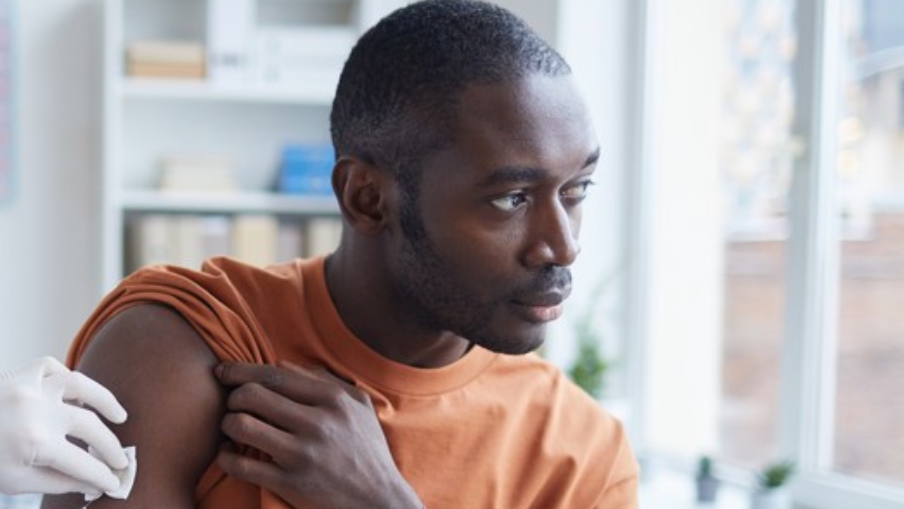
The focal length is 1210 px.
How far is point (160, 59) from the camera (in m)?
3.609
